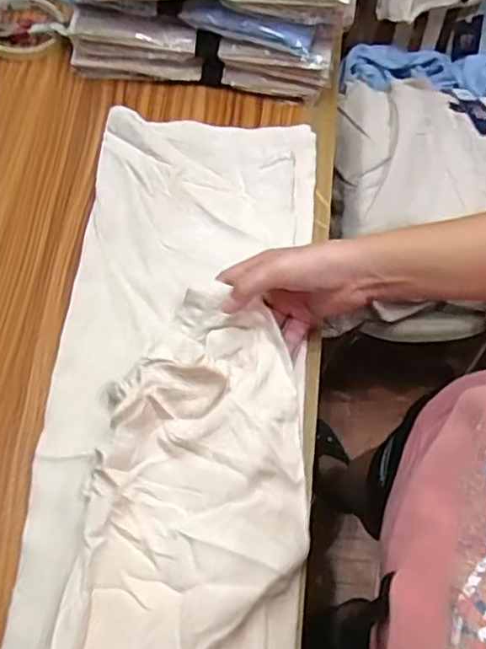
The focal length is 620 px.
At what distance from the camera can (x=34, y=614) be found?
431mm

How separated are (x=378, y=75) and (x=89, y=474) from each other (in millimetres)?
866

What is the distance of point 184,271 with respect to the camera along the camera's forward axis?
0.544 metres

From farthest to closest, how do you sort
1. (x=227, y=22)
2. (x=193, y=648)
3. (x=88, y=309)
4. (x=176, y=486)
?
(x=227, y=22) > (x=88, y=309) > (x=176, y=486) > (x=193, y=648)

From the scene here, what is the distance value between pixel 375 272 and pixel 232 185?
0.668 feet

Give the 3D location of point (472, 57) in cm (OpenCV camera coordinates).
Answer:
(38.4, -44.3, 105.4)

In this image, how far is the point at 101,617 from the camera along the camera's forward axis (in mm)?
416

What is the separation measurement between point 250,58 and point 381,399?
3.225 ft

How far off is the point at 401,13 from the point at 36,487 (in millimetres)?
913

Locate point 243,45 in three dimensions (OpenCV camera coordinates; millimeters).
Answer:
(1, -267, 606)

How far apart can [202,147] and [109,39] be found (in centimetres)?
13.8

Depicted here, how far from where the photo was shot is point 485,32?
1.036 m

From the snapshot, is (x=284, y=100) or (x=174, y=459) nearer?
(x=174, y=459)

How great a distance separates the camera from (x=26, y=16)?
2.228 feet

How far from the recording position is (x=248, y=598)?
1.344ft

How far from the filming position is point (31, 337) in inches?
21.26

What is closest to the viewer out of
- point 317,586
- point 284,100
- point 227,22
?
point 227,22

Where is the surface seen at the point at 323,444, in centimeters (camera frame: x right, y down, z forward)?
(17.4, 26.4, 133.3)

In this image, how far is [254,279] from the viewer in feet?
1.504

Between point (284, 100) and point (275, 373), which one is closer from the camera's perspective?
point (275, 373)

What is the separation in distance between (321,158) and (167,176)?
16.7 centimetres

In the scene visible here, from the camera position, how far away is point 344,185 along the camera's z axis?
0.919 m

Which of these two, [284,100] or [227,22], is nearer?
[227,22]
